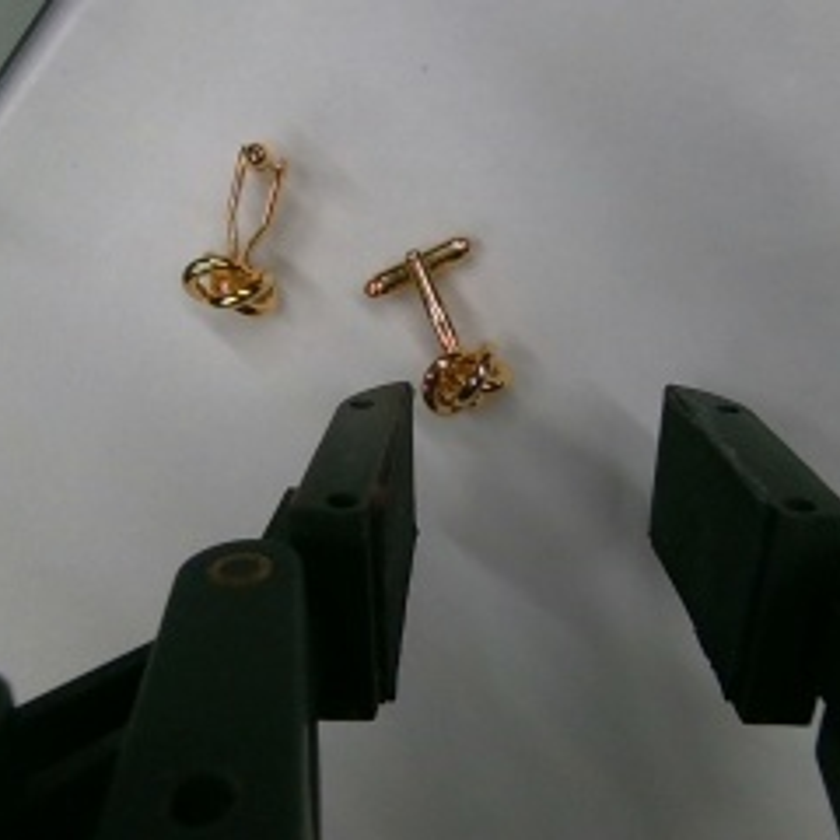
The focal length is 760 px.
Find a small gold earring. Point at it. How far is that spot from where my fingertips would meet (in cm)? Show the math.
Where the fingertips would meet: pixel (531, 464), depth ≈ 11.2 cm
Small gold earring: pixel (229, 285), depth ≈ 11.2 cm
Forward = object depth − fingertip depth = 11.2 − 11.2 = 0.0 cm
Right of the fingertips ≈ -4.5 cm
Down from the fingertips ≈ -2.6 cm
Total distance = √(forward² + right² + down²) = √(0.0² + (-4.5)² + (-2.6)²) = 5.2 cm
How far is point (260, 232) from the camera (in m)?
0.114
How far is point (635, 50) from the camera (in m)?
0.114
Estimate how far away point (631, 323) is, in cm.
11.7
